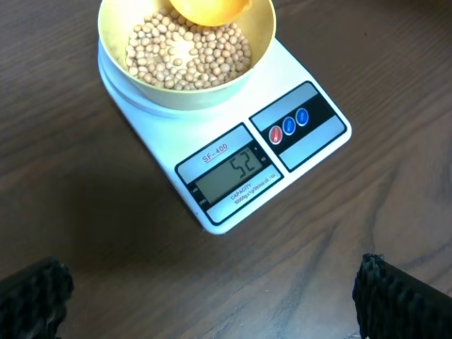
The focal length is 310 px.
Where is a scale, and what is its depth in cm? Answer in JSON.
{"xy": [233, 150], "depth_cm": 24.1}
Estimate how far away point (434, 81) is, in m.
0.30
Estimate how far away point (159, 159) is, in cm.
23.4
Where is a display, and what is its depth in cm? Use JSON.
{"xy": [241, 166], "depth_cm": 23.9}
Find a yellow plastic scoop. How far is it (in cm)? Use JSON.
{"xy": [214, 17], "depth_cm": 23.4}
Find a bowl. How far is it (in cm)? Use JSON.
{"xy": [169, 99], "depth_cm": 21.4}
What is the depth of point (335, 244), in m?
0.24
